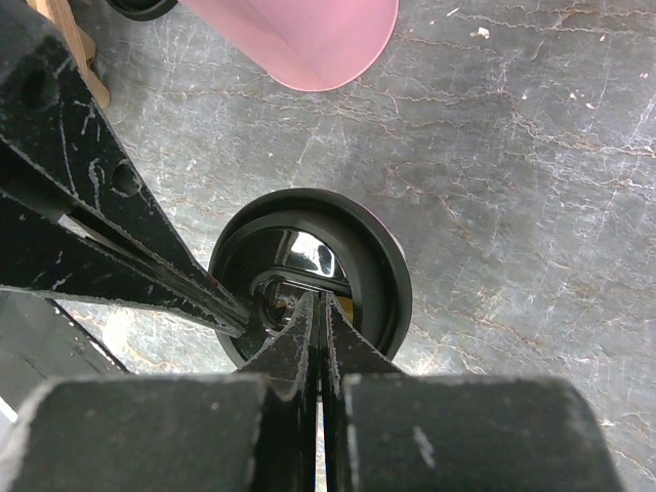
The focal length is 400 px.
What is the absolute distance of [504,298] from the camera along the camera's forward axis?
9.60 inches

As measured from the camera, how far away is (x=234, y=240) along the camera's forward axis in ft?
0.519

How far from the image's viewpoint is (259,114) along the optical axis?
287 millimetres

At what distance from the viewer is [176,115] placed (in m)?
0.309

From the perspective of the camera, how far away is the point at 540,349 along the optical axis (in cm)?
23.9

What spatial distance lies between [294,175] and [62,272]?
199mm

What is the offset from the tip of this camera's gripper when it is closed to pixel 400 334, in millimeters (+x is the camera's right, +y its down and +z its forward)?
(30, 12, 0)

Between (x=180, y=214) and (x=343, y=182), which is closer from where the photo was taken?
(x=343, y=182)

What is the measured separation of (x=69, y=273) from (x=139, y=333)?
260 mm

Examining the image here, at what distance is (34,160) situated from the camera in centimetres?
7.9

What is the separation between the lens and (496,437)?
0.102ft

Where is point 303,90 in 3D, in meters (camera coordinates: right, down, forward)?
(-0.015, -0.107, 0.275)

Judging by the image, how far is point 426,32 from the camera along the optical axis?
24.9cm

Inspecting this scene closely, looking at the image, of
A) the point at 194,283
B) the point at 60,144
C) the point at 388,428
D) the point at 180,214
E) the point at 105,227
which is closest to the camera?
the point at 388,428

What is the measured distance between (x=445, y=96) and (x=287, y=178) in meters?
0.117

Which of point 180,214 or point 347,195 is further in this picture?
point 180,214

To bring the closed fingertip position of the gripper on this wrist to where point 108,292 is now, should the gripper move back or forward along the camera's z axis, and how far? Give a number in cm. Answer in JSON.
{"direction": "back", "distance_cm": 4.1}

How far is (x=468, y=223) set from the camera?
248mm

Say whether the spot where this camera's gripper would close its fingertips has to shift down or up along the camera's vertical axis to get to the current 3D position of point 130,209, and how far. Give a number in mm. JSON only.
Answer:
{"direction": "up", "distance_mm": 31}

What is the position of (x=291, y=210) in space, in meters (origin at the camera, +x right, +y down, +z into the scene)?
(-0.013, -0.014, 0.155)

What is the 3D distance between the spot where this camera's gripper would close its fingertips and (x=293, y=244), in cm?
2.4

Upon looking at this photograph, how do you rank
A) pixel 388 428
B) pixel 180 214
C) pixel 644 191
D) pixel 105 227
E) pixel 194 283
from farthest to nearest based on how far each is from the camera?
pixel 180 214 > pixel 644 191 > pixel 194 283 > pixel 105 227 > pixel 388 428

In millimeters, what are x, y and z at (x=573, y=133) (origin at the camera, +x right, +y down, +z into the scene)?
(142, -65, 228)

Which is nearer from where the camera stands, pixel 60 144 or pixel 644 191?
pixel 60 144

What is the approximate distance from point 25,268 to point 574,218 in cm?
25.5

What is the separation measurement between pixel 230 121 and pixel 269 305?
0.183m

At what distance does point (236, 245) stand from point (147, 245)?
4.5 centimetres
